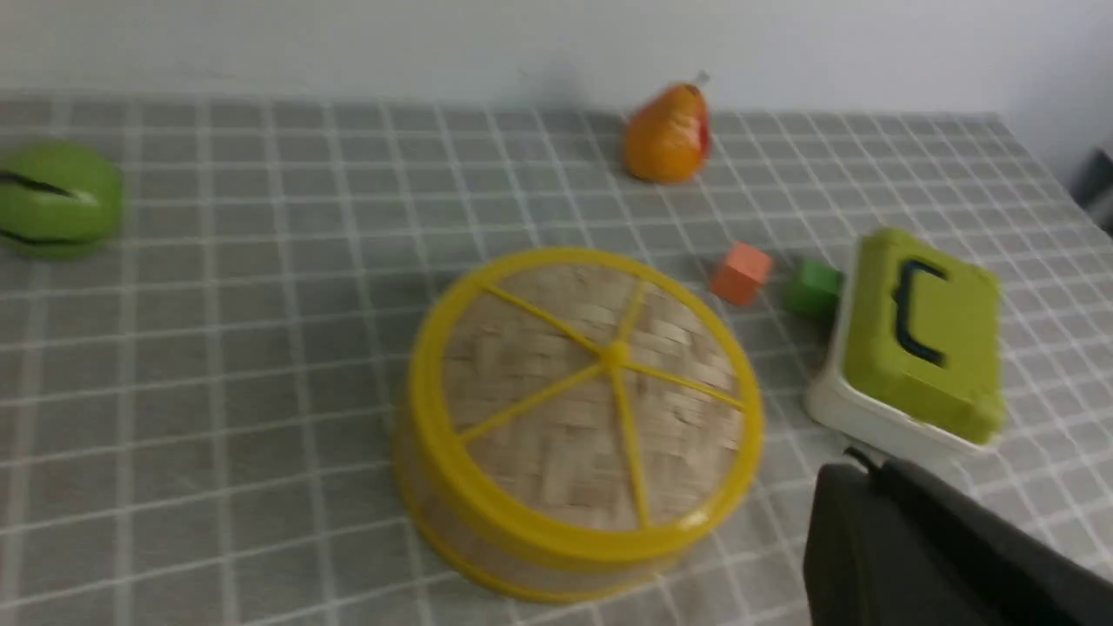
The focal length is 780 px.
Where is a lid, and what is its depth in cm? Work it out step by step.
Location: (596, 392)
Opposite edges: (411, 388), (757, 401)
Span in the image = sqrt((757 - 411)^2 + (401 - 388)^2) = 346 px
Physical span ≈ 20.5 cm
Distance = focal length * physical span / span in the image = 780 * 20.5 / 346 = 46.2 cm
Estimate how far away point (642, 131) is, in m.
0.677
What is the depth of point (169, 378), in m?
0.464
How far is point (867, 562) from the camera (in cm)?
9.0
